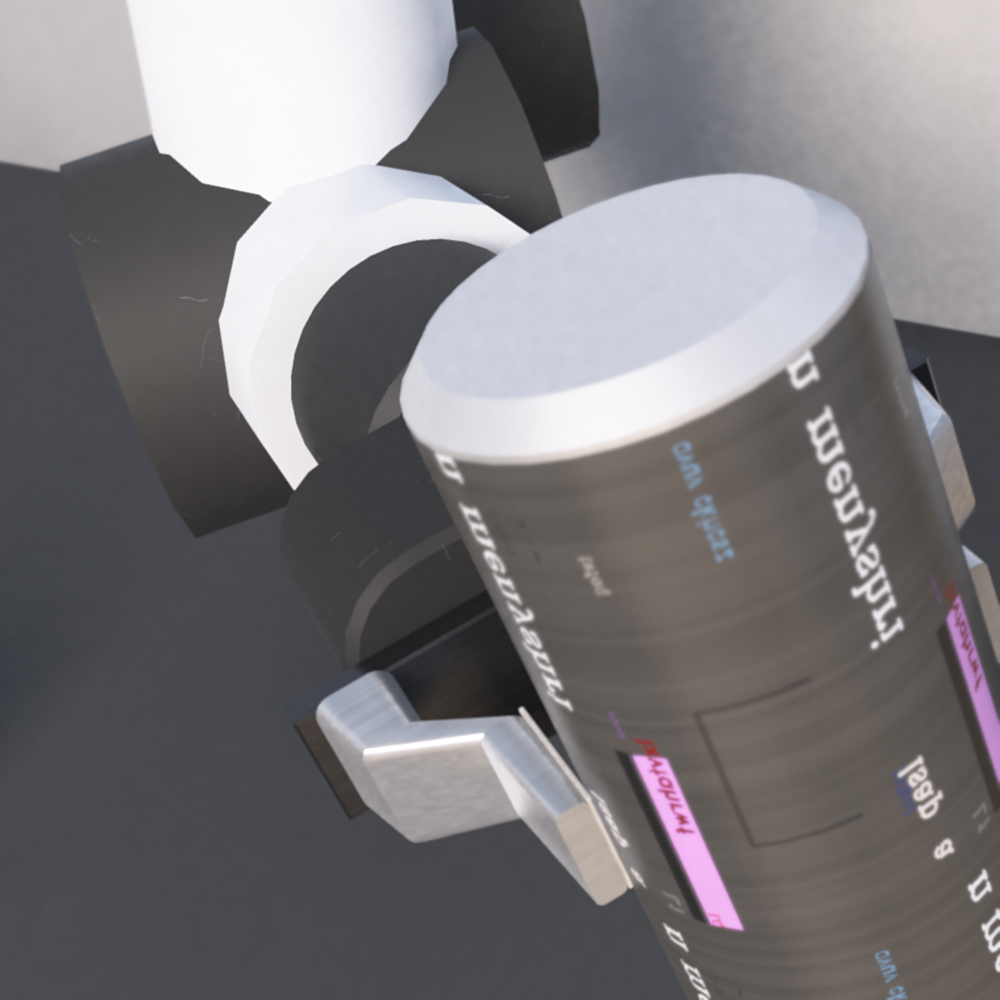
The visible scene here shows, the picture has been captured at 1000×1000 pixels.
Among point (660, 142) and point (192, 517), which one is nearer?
point (192, 517)

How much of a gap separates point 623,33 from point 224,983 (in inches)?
16.21

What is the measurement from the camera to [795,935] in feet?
0.631

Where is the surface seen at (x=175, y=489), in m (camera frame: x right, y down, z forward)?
(-0.072, -0.002, 0.370)

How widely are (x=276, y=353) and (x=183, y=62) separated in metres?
0.071

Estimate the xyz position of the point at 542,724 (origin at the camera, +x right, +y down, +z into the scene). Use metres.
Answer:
(0.007, 0.035, 0.259)

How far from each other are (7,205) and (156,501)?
0.485m

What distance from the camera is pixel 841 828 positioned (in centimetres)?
18.3

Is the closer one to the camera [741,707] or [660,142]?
[741,707]

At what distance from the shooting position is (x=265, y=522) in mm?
647

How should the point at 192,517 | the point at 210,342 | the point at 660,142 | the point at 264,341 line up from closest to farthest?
the point at 264,341
the point at 210,342
the point at 192,517
the point at 660,142

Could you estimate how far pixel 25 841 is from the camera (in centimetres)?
51.8

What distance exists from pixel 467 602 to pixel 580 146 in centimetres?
25.9

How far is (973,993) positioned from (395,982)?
0.252 meters

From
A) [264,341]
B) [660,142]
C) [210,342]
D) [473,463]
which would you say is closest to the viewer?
[473,463]

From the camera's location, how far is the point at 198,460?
14.44 inches

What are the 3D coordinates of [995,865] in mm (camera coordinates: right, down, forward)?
(58, 43, 196)

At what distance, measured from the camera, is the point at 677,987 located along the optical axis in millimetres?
403

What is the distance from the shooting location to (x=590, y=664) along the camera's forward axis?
0.177 metres

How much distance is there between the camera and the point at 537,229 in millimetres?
360

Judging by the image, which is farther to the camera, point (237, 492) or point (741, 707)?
point (237, 492)

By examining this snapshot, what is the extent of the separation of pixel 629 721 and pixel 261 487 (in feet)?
0.699

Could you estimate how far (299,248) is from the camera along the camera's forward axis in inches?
12.97
